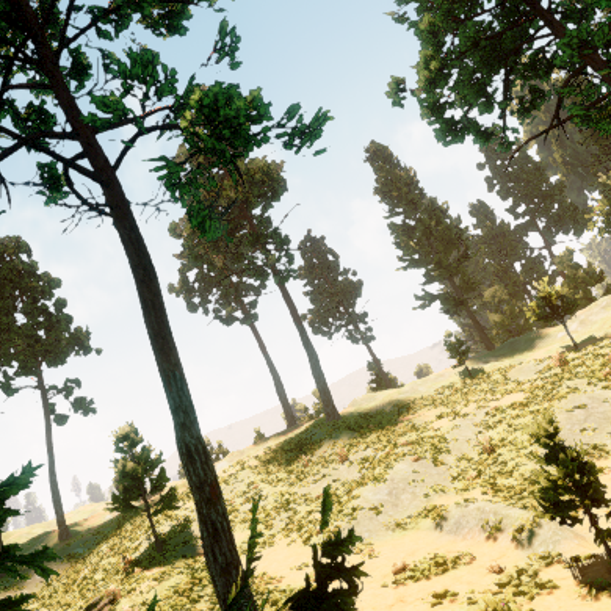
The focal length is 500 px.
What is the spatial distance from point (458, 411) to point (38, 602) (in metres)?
24.3

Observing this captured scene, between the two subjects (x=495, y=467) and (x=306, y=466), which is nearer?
(x=495, y=467)

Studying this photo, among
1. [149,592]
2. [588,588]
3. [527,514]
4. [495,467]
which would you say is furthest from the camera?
[495,467]

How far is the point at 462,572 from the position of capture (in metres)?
14.2

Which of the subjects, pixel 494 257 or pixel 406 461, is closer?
pixel 406 461

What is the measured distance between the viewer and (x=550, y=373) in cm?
2834

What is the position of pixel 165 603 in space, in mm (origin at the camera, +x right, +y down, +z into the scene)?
(-4467, 9323, 15482)

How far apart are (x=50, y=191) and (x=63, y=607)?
1967cm

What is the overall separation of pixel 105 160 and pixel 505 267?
63.2m

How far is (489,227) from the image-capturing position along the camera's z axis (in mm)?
67878

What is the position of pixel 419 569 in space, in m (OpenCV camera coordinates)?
(3.15, 7.58, 15.01)

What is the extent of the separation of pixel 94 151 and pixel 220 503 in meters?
7.35

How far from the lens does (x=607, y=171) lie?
232ft

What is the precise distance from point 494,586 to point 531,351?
113 feet

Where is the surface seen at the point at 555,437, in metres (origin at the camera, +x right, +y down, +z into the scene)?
(5.70, 3.06, 12.42)

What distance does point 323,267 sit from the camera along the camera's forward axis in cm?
6069

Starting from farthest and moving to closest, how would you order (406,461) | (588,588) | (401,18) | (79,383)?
(79,383) > (406,461) > (401,18) > (588,588)

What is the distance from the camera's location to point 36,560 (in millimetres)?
4252

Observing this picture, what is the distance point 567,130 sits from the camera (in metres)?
79.1

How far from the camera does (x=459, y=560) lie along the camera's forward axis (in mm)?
15021

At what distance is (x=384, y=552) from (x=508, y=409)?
11.4m

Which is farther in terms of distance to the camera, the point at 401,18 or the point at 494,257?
the point at 494,257

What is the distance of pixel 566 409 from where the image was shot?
22.4m
